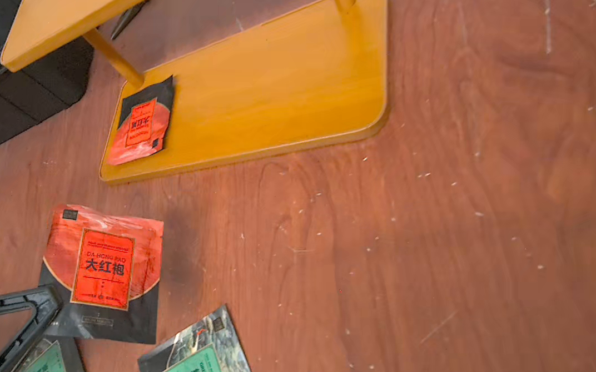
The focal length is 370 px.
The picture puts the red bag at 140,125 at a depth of 0.389 m.
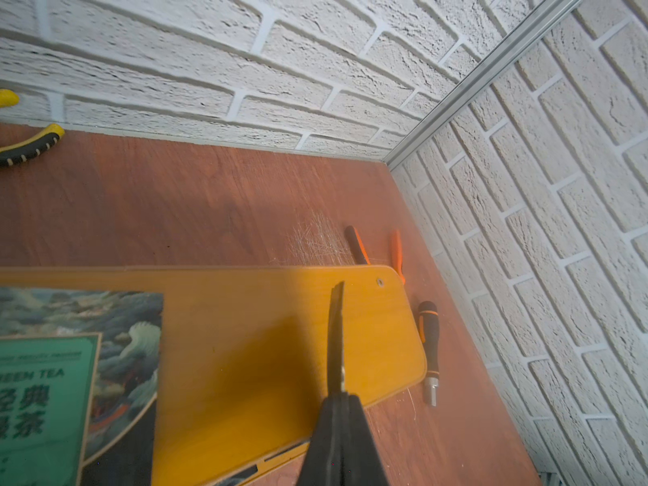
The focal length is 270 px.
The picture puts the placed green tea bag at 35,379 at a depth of 0.103 m.
